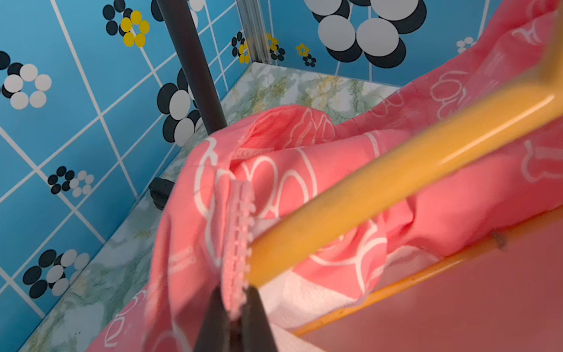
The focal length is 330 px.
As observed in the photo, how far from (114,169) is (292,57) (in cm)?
46.2

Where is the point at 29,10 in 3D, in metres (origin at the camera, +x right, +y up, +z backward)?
(-0.307, 0.186, -0.340)

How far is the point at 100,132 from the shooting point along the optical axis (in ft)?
1.612

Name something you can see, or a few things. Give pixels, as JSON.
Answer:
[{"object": "zip", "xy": [239, 219]}]

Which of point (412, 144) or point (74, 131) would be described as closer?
point (412, 144)

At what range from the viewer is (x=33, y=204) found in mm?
434

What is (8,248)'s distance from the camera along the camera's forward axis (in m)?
0.425

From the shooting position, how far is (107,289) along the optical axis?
18.90 inches

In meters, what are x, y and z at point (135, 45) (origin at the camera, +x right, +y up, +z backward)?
(-0.239, 0.201, -0.496)

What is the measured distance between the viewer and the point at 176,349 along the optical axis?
0.365ft

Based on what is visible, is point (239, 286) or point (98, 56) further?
point (98, 56)

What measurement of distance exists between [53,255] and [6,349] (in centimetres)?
13.2

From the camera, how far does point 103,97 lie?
474 mm

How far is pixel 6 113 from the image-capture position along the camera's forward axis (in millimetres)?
360

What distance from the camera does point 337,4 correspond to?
627mm

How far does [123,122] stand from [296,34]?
41.5cm

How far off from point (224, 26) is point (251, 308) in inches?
27.31

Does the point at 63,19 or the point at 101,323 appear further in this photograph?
the point at 101,323
